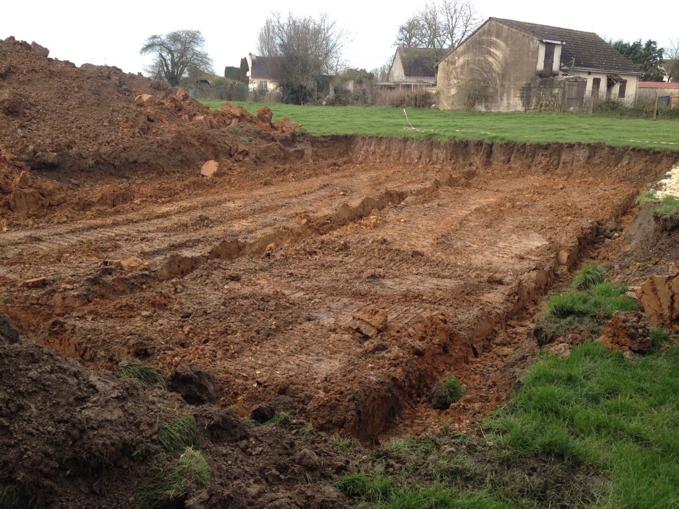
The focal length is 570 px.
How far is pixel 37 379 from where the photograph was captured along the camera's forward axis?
3674 millimetres

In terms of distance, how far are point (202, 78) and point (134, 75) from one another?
3525cm

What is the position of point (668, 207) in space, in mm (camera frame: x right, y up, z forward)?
(4961, 709, 8609)

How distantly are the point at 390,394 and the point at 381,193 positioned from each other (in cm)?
879

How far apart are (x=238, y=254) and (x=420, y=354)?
15.0 feet

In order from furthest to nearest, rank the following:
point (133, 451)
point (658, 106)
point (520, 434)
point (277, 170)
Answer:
point (658, 106), point (277, 170), point (520, 434), point (133, 451)

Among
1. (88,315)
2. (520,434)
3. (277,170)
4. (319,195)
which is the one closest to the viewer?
(520,434)

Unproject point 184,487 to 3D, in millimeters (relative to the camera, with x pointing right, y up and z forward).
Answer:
(-886, -1337, 3270)

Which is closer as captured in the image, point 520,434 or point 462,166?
point 520,434

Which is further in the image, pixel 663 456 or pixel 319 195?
pixel 319 195

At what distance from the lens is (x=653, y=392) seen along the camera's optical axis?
4.64m

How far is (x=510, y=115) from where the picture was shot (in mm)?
27500

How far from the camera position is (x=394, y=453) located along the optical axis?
409cm

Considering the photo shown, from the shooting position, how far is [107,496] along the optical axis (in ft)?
10.5

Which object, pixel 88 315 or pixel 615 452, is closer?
pixel 615 452

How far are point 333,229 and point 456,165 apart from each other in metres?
8.32

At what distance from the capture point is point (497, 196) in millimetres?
14266

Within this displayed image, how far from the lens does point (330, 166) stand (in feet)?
61.1

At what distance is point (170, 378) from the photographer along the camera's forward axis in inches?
200

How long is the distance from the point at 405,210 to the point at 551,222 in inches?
121

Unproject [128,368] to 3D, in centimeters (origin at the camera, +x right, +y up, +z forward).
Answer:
(-190, -103, 515)

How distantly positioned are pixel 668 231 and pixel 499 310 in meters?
2.94

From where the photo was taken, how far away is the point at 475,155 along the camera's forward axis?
18.4m
